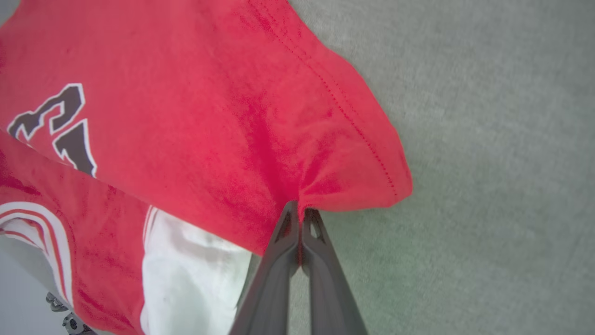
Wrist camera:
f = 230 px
Can you tell how far the red hem at (372,177) is from the camera?
4.8 inches
Depth-wise, which is further back, the spot at (534,162) or the spot at (184,58)?
the spot at (184,58)
Guess how far the spot at (551,167) is from the lens.
4.5 inches
Distance from camera to the spot at (69,232) minus distance to the spot at (502,178): what is it?
2.3 inches
Distance of the spot at (423,108) from the lens?
4.9 inches
Distance of the spot at (446,274) from camera < 9.4 inches? (yes/no)
yes
What is the Euclidean distance between the spot at (502,178) and the red hem at (372,177)?
2.7 inches
